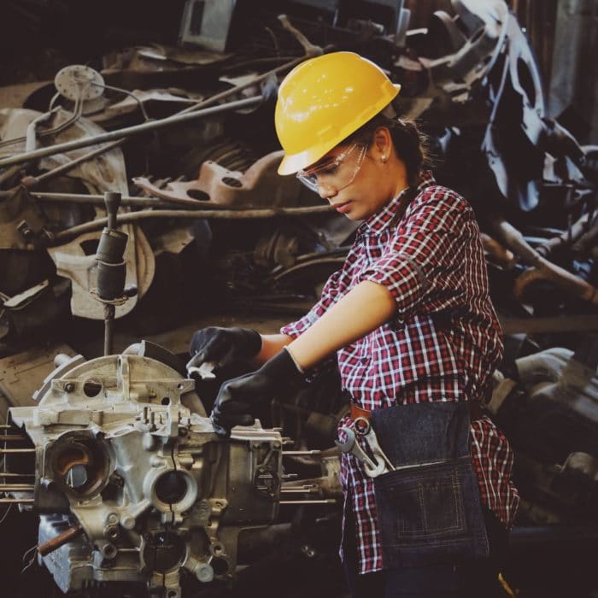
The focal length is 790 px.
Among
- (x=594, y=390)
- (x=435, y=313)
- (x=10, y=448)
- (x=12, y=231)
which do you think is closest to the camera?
(x=435, y=313)

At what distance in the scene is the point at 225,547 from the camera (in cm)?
194

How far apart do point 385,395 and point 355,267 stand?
38 centimetres

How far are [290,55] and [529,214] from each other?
1.74m

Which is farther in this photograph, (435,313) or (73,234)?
(73,234)

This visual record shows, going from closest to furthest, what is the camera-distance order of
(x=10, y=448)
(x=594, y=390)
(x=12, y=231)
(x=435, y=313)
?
1. (x=435, y=313)
2. (x=10, y=448)
3. (x=12, y=231)
4. (x=594, y=390)

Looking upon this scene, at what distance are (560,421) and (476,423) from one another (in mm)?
2193

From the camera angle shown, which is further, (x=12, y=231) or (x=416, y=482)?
(x=12, y=231)

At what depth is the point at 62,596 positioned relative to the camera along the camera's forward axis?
108 inches

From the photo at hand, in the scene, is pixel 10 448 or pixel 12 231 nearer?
pixel 10 448

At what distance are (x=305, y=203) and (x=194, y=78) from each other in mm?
998

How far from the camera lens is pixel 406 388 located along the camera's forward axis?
1682 mm

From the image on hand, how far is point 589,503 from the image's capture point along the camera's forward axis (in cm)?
364

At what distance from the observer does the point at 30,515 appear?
3.02m

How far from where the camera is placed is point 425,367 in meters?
1.65

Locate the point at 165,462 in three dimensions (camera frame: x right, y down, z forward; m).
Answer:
(-0.31, 0.38, 1.83)

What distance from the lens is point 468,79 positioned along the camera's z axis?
4.14 m

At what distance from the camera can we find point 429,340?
1.66 m

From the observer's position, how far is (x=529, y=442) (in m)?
3.79

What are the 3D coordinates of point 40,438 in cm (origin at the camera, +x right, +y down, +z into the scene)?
(-60, 33, 185)

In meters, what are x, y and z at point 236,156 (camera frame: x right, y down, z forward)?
(-0.30, -0.68, 3.77)

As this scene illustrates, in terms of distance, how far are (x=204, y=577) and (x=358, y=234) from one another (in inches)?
35.0

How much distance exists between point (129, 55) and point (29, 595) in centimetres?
256
